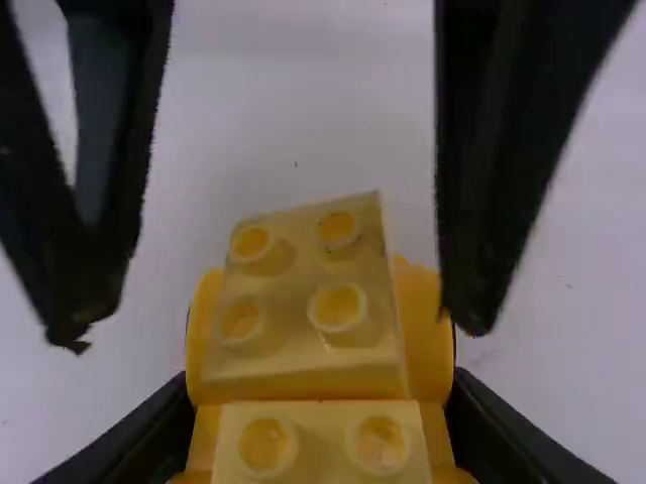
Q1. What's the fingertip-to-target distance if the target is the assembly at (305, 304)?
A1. Approximately 3.4cm

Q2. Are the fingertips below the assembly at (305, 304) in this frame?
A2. Yes

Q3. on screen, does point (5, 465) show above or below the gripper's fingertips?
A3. Below

